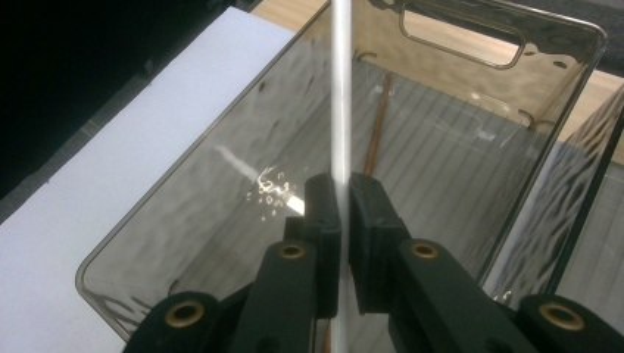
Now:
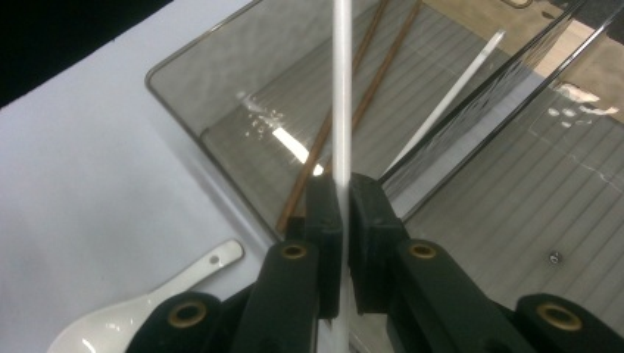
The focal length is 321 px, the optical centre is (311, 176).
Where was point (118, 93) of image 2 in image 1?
[62, 250]
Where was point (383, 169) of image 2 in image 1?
hidden
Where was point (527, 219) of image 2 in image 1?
hidden
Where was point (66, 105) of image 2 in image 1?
out of view
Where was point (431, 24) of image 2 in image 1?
[407, 94]
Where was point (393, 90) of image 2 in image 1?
[386, 185]
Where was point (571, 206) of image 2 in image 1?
out of view
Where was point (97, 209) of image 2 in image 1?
out of view
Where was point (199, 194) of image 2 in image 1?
out of view
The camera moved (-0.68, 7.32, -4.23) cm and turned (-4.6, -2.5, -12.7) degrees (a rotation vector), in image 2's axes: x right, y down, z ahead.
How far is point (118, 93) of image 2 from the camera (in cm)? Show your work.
Same point in image 1: (62, 250)
Lens distortion: small
With the camera's turn undone = (62, 250) rotated by (4.6, 2.5, 12.7) degrees = (79, 169)
Parallax in y = 169 − 93 = 76 px
Pixels from centre = 169 − 176 = -7 px
Depth = (focal length × move down − pixels from centre × move ahead) ÷ parallax = (321 × 7.32 − (-7) × (-4.23)) ÷ 76 = (2349.72 − 29.61) ÷ 76 = 2320.11 ÷ 76 = 30.5 cm
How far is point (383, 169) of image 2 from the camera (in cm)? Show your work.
Same point in image 1: hidden, so can't triangulate
Depth ≈ 24.1 cm
